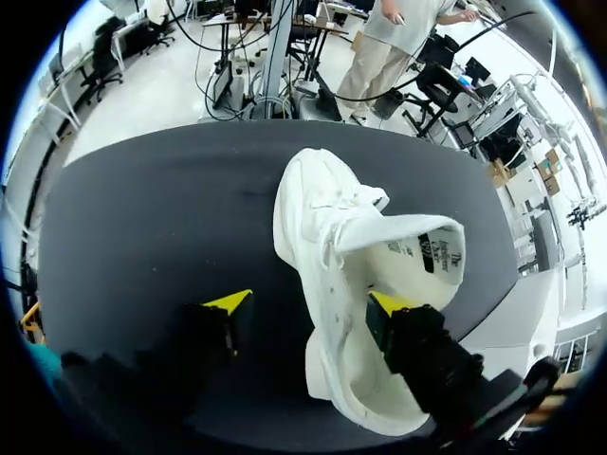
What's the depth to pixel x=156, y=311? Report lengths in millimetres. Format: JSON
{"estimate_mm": 158}
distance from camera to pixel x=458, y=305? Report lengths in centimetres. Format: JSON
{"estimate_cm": 23.5}
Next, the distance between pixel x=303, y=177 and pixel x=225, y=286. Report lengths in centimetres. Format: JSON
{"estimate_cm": 13.4}
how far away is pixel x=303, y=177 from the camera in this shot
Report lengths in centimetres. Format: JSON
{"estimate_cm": 16.9}
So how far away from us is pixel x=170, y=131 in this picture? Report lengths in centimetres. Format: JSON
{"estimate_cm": 24.2}
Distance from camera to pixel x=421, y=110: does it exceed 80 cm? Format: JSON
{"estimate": true}
